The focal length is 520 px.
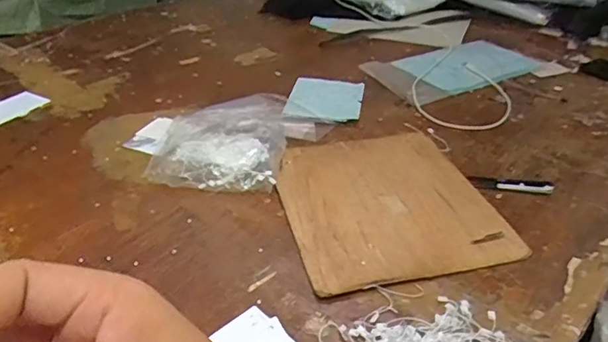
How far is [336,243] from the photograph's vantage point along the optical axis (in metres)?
0.581

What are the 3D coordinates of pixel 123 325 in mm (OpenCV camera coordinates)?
(-61, 52, 175)

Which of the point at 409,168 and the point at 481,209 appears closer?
the point at 481,209

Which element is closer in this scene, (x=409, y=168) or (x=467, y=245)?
(x=467, y=245)

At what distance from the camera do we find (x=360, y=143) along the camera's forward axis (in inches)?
30.49

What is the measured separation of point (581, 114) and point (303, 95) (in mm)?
463

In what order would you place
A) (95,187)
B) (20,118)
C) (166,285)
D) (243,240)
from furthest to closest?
(20,118) → (95,187) → (243,240) → (166,285)

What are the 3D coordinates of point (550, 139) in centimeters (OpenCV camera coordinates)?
(37.1, -4.7, 77.5)

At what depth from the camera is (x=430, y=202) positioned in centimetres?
64.7

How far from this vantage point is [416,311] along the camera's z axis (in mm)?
504

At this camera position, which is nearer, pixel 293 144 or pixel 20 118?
pixel 293 144

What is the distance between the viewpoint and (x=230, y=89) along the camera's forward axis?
3.122 ft

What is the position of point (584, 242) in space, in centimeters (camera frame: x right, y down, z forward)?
(31.8, 8.1, 58.4)

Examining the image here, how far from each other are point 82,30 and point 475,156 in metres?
0.934

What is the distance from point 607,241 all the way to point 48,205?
26.50 inches

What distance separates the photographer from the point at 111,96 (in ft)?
2.974

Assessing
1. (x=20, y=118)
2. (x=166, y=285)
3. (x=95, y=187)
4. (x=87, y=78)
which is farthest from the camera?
(x=87, y=78)

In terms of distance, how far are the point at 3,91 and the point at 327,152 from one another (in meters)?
0.591

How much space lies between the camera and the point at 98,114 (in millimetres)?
854

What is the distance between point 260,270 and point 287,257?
34 mm

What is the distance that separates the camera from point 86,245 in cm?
59.5

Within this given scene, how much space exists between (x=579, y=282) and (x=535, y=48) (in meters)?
0.735

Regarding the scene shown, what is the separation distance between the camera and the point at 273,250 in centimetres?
58.3
